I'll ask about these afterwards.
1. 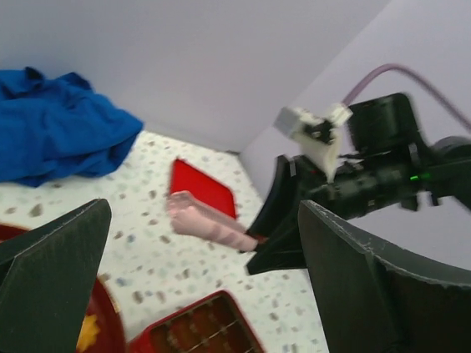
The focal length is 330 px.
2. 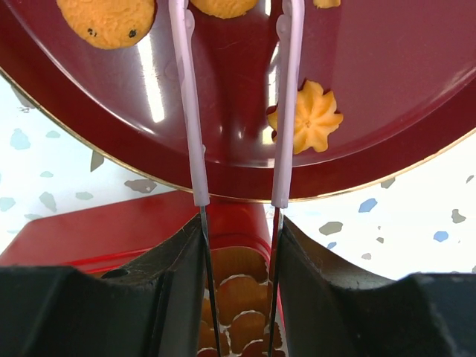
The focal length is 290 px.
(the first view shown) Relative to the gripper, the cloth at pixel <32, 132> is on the left.
